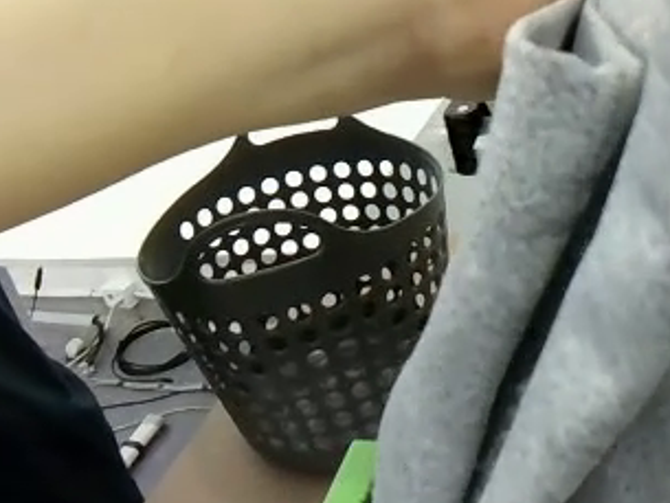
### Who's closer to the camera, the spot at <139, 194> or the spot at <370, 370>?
The spot at <370, 370>

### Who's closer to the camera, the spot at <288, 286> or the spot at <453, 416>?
The spot at <453, 416>

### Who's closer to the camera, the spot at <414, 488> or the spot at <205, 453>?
The spot at <414, 488>

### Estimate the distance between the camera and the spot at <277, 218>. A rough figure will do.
About 28 inches

